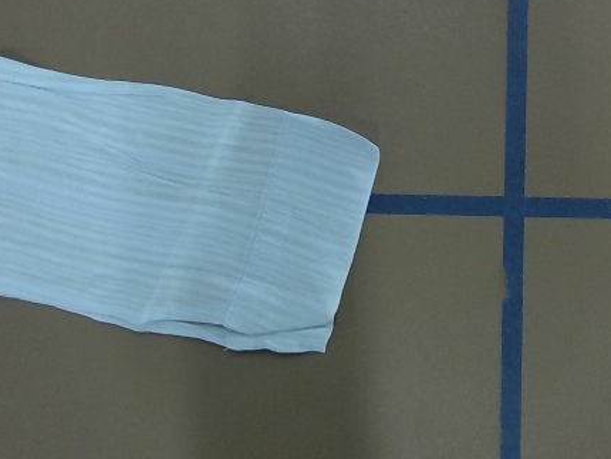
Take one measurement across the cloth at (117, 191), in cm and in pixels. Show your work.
True size ≈ 12.1 cm
Edges: (88, 316), (142, 85)
Size in the image = √((142 − 88)² + (316 − 85)²) = 237 px
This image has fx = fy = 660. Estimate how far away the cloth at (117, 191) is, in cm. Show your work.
Depth = focal length × true size / size in the image = 660 × 12.1 / 237 = 33.7 cm
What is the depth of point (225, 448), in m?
0.328
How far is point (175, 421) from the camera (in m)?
0.330
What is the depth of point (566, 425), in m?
0.319
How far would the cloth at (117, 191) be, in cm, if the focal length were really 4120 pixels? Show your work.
Depth = focal length × true size / size in the image = 4120 × 12.1 / 237 = 210.3 cm
